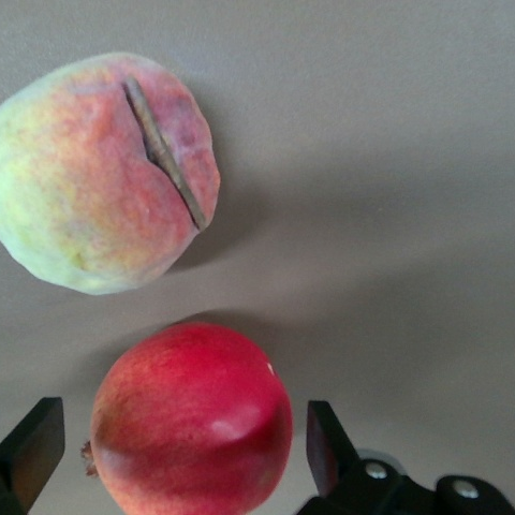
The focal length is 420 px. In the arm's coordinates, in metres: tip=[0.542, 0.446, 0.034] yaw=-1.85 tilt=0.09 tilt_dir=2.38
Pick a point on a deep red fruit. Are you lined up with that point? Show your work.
Deep red fruit: at (190, 437)
Spot straight below the gripper: (188, 410)
Offset right in the picture ≈ 0.003 m
Offset up in the picture ≈ 0.007 m (measured in the arm's xy plane; from this camera angle, the point appears below the landing spot)
Picture right, in the arm's axes = (cos(yaw), sin(yaw)) = (cos(-1.85), sin(-1.85)) = (-0.276, -0.961)
Picture up, in the arm's axes = (-sin(yaw), cos(yaw)) = (0.961, -0.276)
Move = offset right * picture right + offset up * picture up = 0.003 * (-0.276, -0.961) + 0.007 * (0.961, -0.276) = (0.006, -0.005) m
Target = tip + move = (0.542, 0.446) + (0.006, -0.005) = (0.548, 0.441) m
Distance to move = sqrt(0.006^2 + (-0.005)^2) = 0.008 m
Lined up (within 0.02 m)? 0.008 < 0.02, so yes
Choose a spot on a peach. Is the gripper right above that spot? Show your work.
Peach: at (81, 204)
Spot straight below the gripper: (188, 410)
Offset right in the picture ≈ -0.023 m
Offset up in the picture ≈ 0.083 m
Picture right, in the arm's axes = (cos(yaw), sin(yaw)) = (cos(-1.85), sin(-1.85)) = (-0.276, -0.961)
Picture up, in the arm's axes = (-sin(yaw), cos(yaw)) = (0.961, -0.276)
Move = offset right * picture right + offset up * picture up = -0.023 * (-0.276, -0.961) + 0.083 * (0.961, -0.276) = (0.086, -0.001) m
Target = tip + move = (0.542, 0.446) + (0.086, -0.001) = (0.628, 0.445) m
Distance to move = sqrt(0.086^2 + (-0.001)^2) = 0.086 m
Lined up (within 0.02 m)? 0.086 >= 0.02, so no
